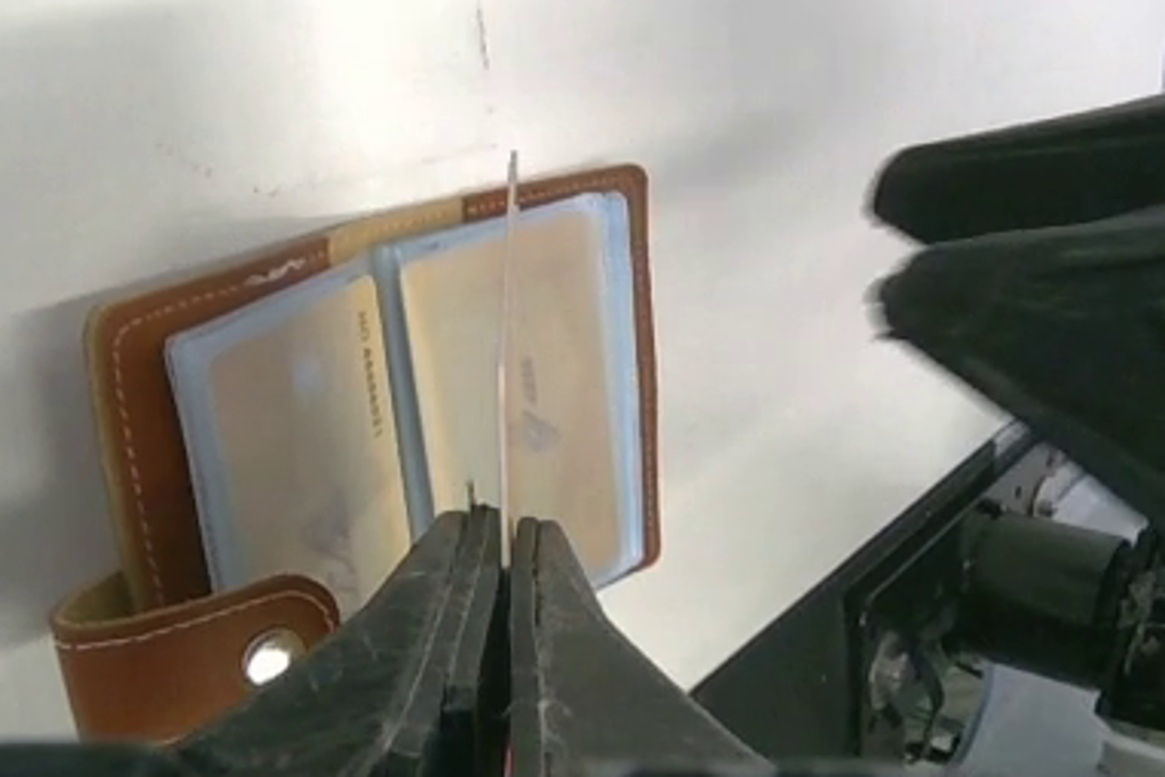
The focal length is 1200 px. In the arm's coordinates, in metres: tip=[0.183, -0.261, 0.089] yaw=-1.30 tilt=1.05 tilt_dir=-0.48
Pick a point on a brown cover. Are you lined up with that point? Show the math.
Brown cover: at (148, 640)
Going straight down, the gripper lands at: (227, 451)
Offset right in the image: about -0.024 m
Offset up in the image: about -0.019 m
Image right, in the arm's axes = (cos(yaw), sin(yaw)) = (cos(-1.30), sin(-1.30)) = (0.267, -0.964)
Image up, in the arm's axes = (-sin(yaw), cos(yaw)) = (0.964, 0.267)
Move = offset right * image right + offset up * image up = -0.024 * (0.267, -0.964) + (-0.019) * (0.964, 0.267) = (-0.025, 0.018) m
Target = tip + move = (0.183, -0.261) + (-0.025, 0.018) = (0.158, -0.243) m
Length of the move = sqrt((-0.025)^2 + 0.018^2) = 0.031 m
Lined up (within 0.02 m)? 0.031 >= 0.02, so no
